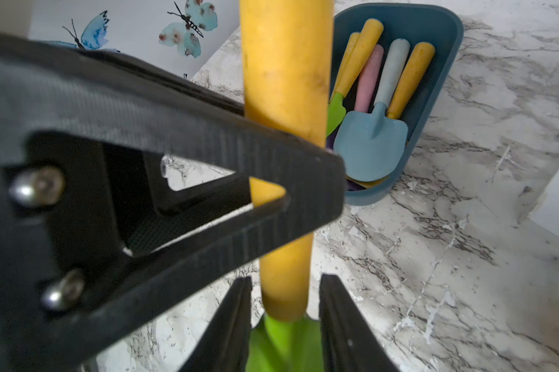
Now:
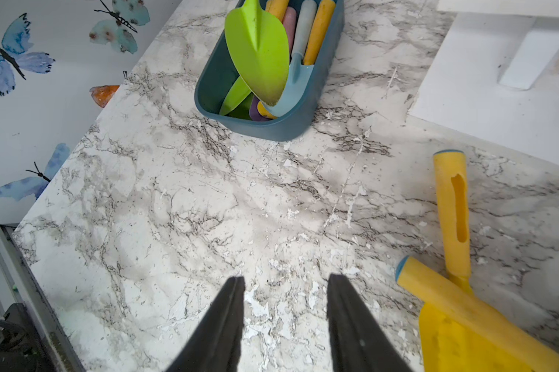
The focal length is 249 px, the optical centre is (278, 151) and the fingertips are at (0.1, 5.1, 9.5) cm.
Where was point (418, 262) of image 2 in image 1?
out of view
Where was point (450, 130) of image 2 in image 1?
out of view
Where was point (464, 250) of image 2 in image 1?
out of view
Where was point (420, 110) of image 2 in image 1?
[547, 219]
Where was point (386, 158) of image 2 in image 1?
[486, 265]
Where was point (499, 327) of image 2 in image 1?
out of view
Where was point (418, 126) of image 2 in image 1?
[538, 235]
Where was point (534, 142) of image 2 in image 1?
out of view
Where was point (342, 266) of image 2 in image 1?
out of view
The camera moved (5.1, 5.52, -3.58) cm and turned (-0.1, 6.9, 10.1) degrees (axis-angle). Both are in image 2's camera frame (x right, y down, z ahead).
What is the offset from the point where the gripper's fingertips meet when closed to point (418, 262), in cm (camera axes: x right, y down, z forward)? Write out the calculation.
Same point in image 1: out of view, so can't triangulate
Estimated depth ~ 21.4 cm
Right of the camera ~ 12.0 cm
Down from the camera ~ 8.9 cm
Offset = (right, down, depth) - fingertips = (12.0, 8.9, 21.4) - (0.1, 5.1, 9.5) = (11.9, 3.8, 11.9) cm
If I closed now, would that point be between the fingertips? no
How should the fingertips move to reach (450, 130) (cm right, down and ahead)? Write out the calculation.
Same point in image 1: out of view, so can't triangulate
Estimated depth ~ 25.5 cm
Right of the camera ~ 17.7 cm
Down from the camera ~ -2.0 cm
Offset = (right, down, depth) - fingertips = (17.7, -2.0, 25.5) - (0.1, 5.1, 9.5) = (17.6, -7.1, 16.0) cm
If I closed now, would that point be between the fingertips? no
